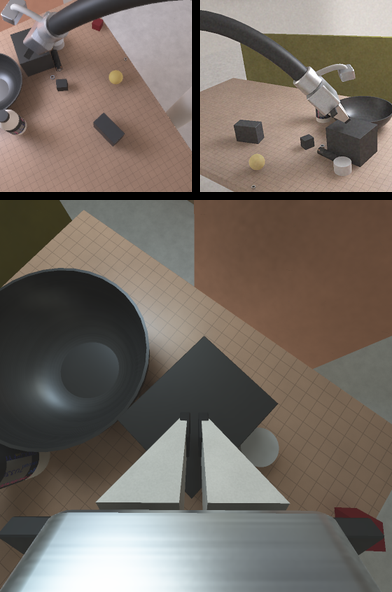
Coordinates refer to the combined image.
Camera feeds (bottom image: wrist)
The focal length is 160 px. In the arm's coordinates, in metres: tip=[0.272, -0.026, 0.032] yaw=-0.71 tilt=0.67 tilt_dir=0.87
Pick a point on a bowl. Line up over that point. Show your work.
Bowl: at (67, 358)
Where the gripper would land if it went straight down: (194, 421)
Error right in the image: about -0.179 m
Error up in the image: about 0.084 m
Image right, in the arm's axes = (cos(yaw), sin(yaw)) = (cos(-0.71), sin(-0.71)) = (0.758, -0.652)
Image up, in the arm's axes = (-sin(yaw), cos(yaw)) = (0.652, 0.758)
Move = error right * image right + error up * image up = -0.179 * (0.758, -0.652) + 0.084 * (0.652, 0.758) = (-0.081, 0.180) m
New position = tip + move = (0.272, -0.026) + (-0.081, 0.180) = (0.191, 0.154) m
Distance to move = sqrt((-0.081)^2 + 0.180^2) = 0.197 m
Lined up to begin with (within 0.02 m)? 0.197 >= 0.02, so no
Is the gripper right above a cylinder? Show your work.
Cylinder: at (260, 448)
Where the gripper would land if it went straight down: (194, 421)
Error right in the image: about 0.078 m
Error up in the image: about -0.031 m
Image right, in the arm's axes = (cos(yaw), sin(yaw)) = (cos(-0.71), sin(-0.71)) = (0.758, -0.652)
Image up, in the arm's axes = (-sin(yaw), cos(yaw)) = (0.652, 0.758)
Move = error right * image right + error up * image up = 0.078 * (0.758, -0.652) + (-0.031) * (0.652, 0.758) = (0.039, -0.074) m
New position = tip + move = (0.272, -0.026) + (0.039, -0.074) = (0.311, -0.100) m
Distance to move = sqrt(0.039^2 + (-0.074)^2) = 0.084 m
Lined up (within 0.02 m)? 0.084 >= 0.02, so no
